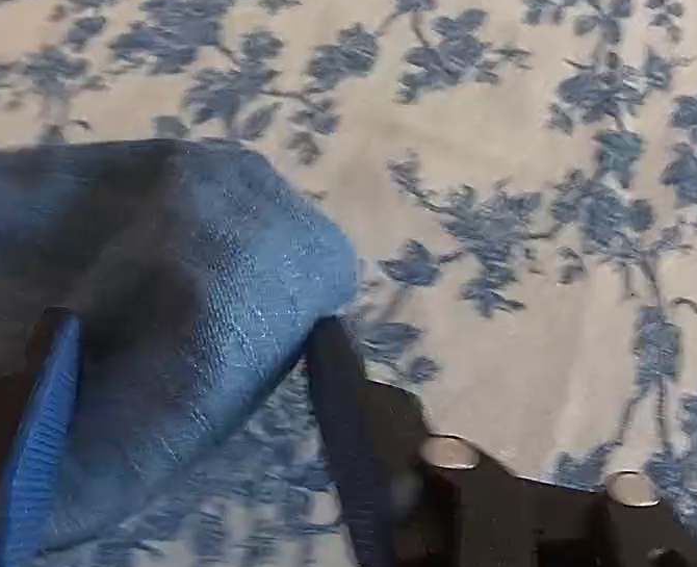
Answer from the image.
[request] How far back from the lens is the spot at pixel (399, 557), in inches? A rough figure will do. Number only.
[reply] 3
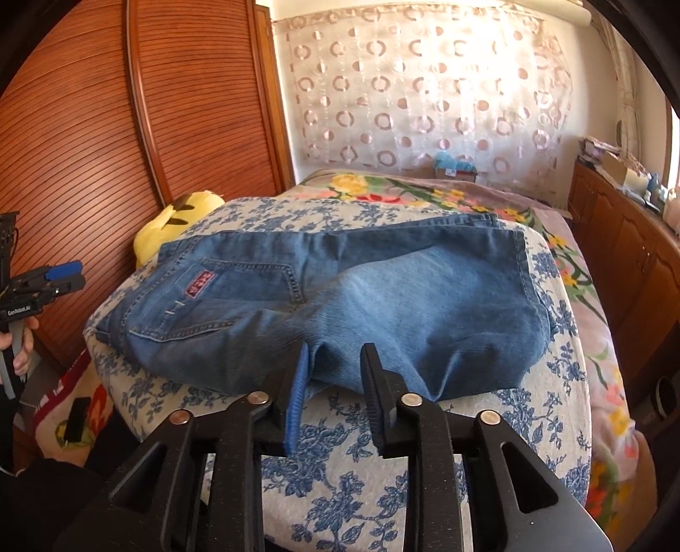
[request] How far back from the lens is the spot at pixel (295, 419), in inches? A rough figure will do. Number only.
[reply] 3
